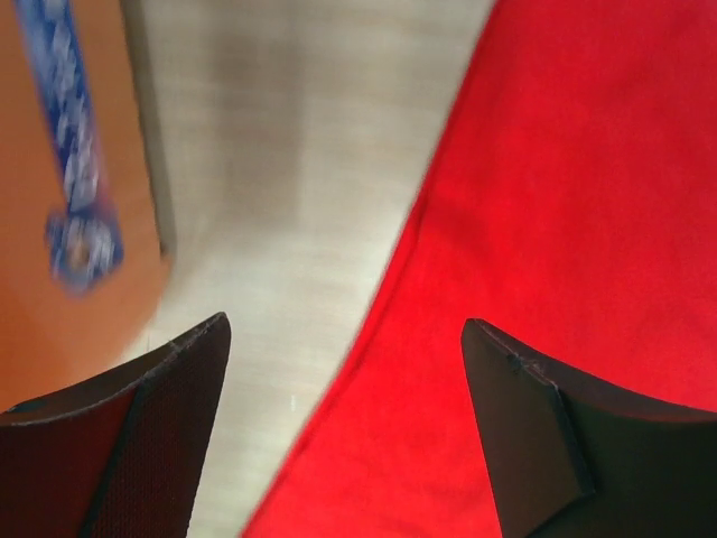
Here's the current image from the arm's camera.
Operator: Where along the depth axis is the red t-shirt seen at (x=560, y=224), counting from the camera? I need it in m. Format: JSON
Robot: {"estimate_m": 0.237}
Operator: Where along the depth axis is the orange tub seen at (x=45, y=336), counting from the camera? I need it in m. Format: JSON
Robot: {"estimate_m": 0.150}
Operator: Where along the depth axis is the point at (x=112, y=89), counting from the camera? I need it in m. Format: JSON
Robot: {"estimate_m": 0.189}
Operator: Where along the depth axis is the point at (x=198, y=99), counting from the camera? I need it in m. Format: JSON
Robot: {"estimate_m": 0.228}
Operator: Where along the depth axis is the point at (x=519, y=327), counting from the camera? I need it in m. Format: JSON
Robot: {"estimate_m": 0.265}
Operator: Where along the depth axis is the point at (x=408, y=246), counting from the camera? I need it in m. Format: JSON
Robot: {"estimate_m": 0.250}
